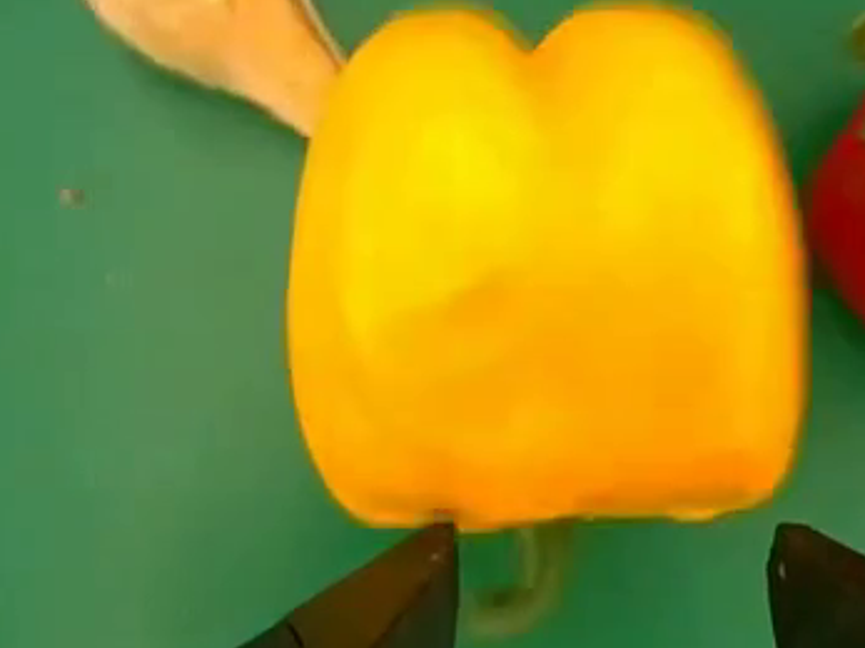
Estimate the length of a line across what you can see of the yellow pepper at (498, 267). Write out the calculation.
True span ≈ 6.8 cm
Endpoints: (290, 274), (804, 259)
Apparent span = √((804 − 290)² + (274 − 259)²) = 514 px
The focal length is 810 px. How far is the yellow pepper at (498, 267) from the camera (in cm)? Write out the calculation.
Depth = focal length × true span / apparent span = 810 × 6.8 / 514 = 10.7 cm
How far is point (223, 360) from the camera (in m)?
0.160
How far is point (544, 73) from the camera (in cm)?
10.3
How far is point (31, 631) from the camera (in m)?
0.151
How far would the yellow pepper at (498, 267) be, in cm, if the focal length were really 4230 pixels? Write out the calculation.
Depth = focal length × true span / apparent span = 4230 × 6.8 / 514 = 56.0 cm
